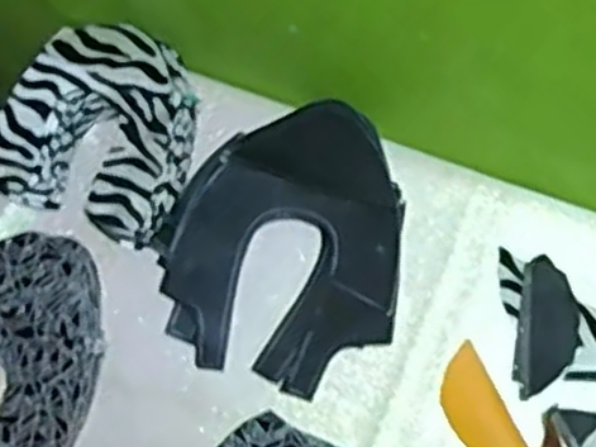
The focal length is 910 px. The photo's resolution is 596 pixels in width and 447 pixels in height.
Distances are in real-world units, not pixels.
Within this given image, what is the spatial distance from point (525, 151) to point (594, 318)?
14.4 cm

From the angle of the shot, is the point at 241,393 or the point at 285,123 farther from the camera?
the point at 285,123

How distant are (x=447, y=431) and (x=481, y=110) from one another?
24.8cm

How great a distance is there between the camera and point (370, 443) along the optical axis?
2.240 ft

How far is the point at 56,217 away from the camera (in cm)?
77.4

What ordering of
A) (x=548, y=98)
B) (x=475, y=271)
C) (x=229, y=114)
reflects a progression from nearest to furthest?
(x=548, y=98) < (x=475, y=271) < (x=229, y=114)

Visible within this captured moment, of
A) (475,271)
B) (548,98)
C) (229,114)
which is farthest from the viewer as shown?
(229,114)

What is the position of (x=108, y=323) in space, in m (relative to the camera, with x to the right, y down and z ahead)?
(-0.150, 0.079, 0.724)

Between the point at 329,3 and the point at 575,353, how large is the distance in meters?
0.32

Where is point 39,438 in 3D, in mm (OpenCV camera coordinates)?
(-191, 159, 677)

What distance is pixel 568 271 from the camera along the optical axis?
72.2cm

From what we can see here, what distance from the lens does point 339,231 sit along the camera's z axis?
0.74 metres

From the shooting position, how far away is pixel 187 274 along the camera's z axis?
0.73 metres

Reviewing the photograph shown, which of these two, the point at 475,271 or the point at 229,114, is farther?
the point at 229,114

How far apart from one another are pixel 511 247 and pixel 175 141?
0.948 ft

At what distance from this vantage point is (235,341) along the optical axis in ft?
2.35

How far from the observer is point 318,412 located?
0.69m

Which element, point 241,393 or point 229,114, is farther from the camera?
point 229,114

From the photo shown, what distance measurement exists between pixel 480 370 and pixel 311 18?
0.30 meters

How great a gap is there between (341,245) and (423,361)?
0.11 meters

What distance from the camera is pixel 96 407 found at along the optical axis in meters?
0.69

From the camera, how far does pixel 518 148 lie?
0.74 metres

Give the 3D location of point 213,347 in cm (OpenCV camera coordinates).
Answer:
(-6.6, 9.7, 71.5)
